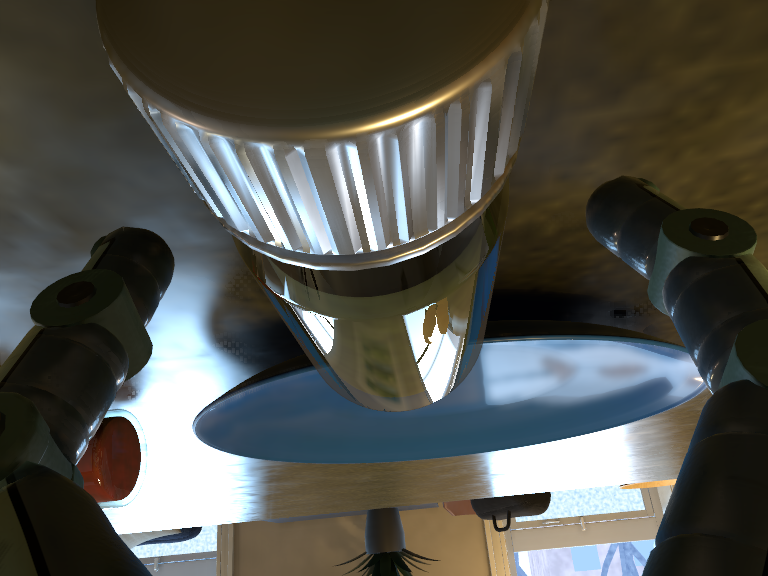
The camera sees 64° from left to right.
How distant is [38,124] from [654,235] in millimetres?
96

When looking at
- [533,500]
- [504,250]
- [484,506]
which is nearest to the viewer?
[504,250]

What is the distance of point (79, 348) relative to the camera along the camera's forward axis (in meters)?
0.070

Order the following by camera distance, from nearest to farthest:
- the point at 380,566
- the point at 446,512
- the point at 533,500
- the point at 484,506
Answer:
the point at 533,500
the point at 484,506
the point at 380,566
the point at 446,512

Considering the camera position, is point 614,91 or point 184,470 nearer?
point 614,91

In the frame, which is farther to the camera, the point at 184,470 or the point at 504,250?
the point at 184,470

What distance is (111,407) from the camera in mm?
263

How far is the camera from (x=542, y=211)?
0.461 feet

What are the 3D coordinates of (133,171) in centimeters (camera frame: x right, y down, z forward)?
(-4.7, -2.2, 11.4)

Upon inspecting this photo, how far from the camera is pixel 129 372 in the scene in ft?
0.261

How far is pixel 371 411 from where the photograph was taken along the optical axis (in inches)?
11.22

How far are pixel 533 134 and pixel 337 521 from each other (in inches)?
131.35

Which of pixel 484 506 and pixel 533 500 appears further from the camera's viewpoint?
pixel 484 506

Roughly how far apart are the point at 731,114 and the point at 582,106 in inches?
1.18

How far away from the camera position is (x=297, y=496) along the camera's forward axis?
2.141ft

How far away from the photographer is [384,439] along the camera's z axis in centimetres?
32.2

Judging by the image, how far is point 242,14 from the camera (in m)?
0.051

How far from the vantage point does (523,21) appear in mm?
48

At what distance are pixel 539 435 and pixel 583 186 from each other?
0.706 feet

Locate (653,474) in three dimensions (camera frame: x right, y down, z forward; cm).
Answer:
(33.9, 23.5, 77.0)

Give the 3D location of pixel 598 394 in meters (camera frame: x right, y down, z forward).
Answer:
(0.096, 0.048, 0.275)

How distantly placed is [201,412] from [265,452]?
9.5cm

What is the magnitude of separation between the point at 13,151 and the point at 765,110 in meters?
0.135
